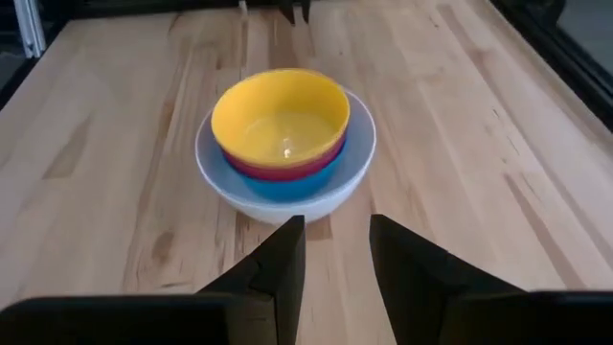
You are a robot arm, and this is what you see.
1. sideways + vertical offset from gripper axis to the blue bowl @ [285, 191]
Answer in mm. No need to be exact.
To line the gripper up with the blue bowl @ [285, 191] in its own frame, it should move 31 mm to the left and 47 mm down.
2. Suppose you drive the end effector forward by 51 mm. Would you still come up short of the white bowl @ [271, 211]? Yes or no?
Yes.
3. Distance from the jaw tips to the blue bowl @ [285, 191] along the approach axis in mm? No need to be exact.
That'd be 136 mm.
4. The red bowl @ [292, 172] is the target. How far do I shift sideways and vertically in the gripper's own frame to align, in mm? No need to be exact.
In the tool frame, pointing the fingers straight at the red bowl @ [292, 172] calls for a shift of 25 mm to the left and 30 mm down.
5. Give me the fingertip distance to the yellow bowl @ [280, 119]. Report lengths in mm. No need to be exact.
roughly 222 mm
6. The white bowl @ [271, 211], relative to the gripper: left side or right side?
Left, that's it.
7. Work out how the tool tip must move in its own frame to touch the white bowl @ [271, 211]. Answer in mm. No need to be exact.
The fingertips will meet the white bowl @ [271, 211] after a gripper-frame move of 41 mm to the left, 55 mm down and 116 mm forward.
